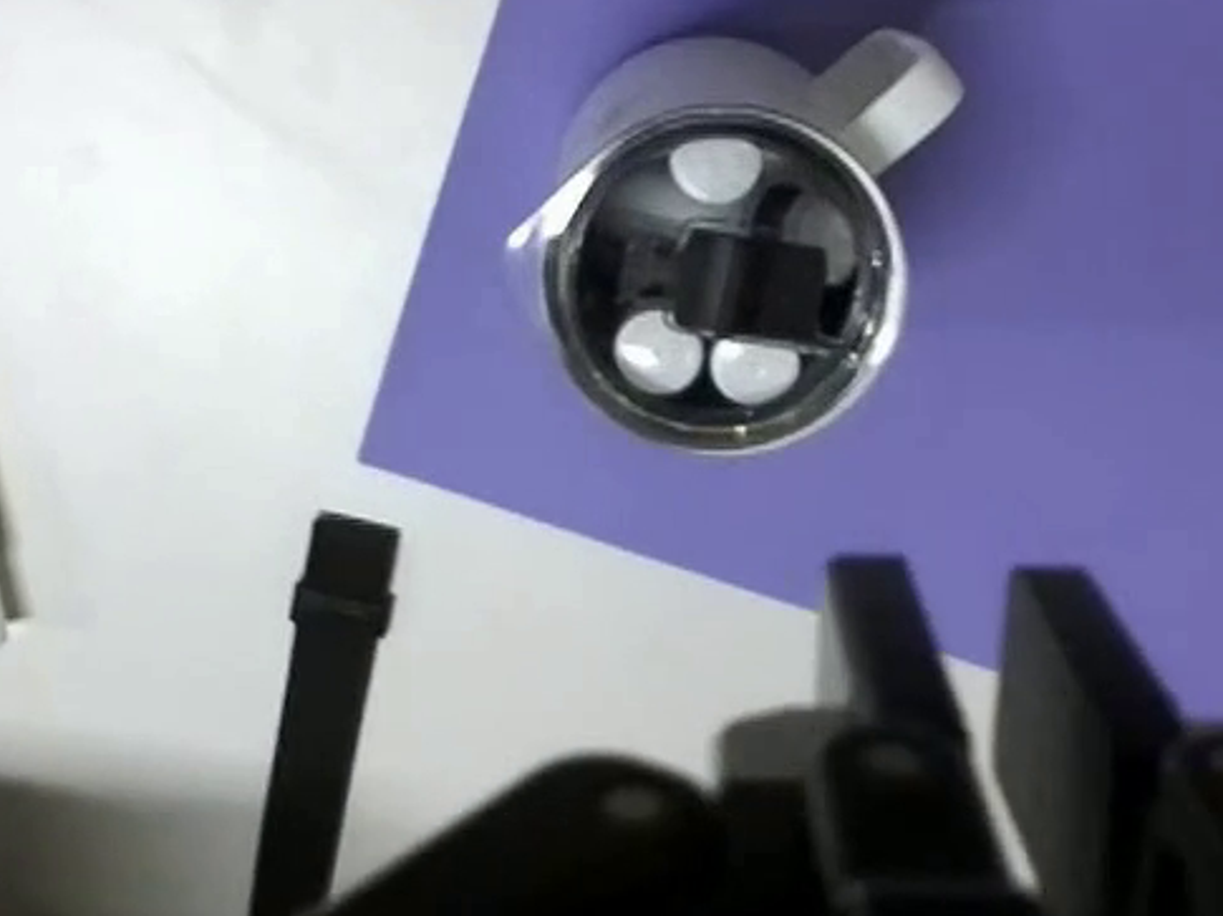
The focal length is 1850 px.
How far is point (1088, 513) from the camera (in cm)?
55.9
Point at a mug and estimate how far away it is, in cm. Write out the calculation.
Position in the image: (707, 258)
Edge pixels: (562, 182), (904, 268)
Size in the image = sqrt((904 - 562)**2 + (268 - 182)**2) = 353 px
True size ~ 8.1 cm
Distance = focal length * true size / size in the image = 1850 * 8.1 / 353 = 42.5 cm
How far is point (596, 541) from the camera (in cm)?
56.4
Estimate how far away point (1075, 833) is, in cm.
14.7
